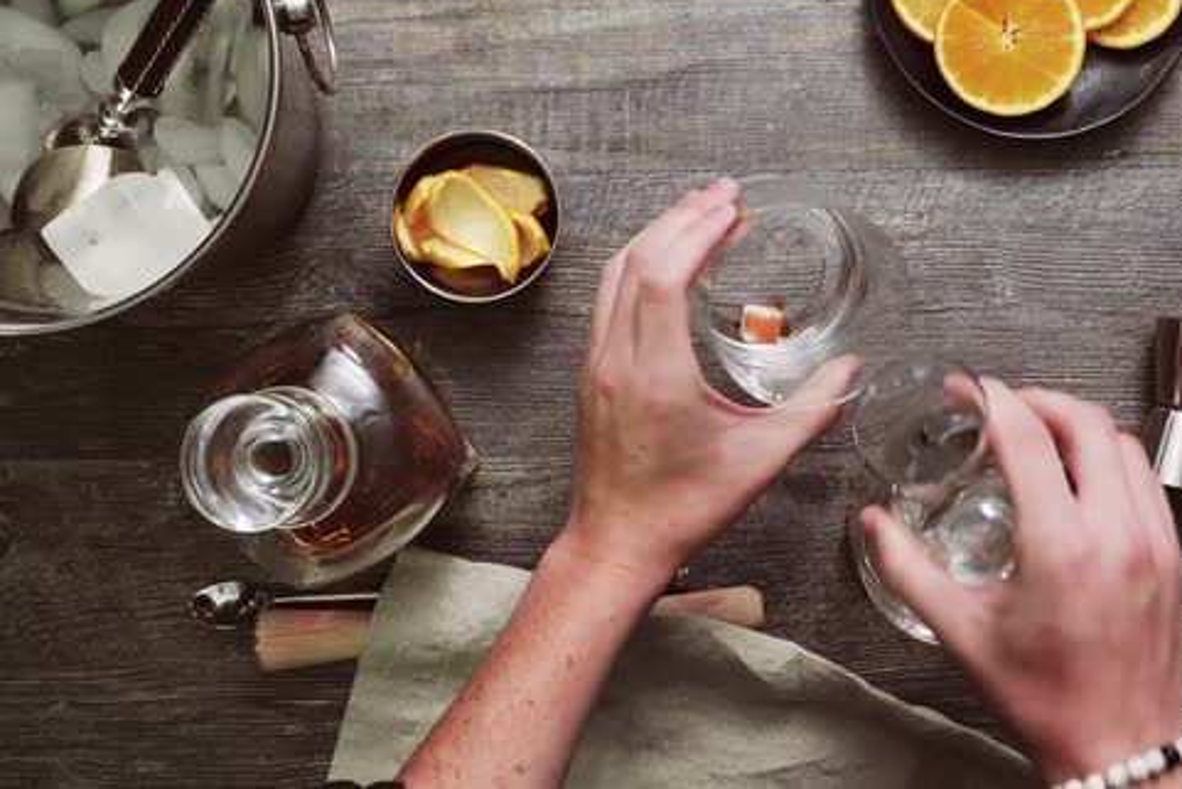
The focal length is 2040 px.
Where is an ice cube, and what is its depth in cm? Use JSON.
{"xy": [126, 234], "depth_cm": 96.0}
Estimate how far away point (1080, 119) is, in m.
1.014
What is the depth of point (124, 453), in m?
1.042
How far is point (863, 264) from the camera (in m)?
0.994
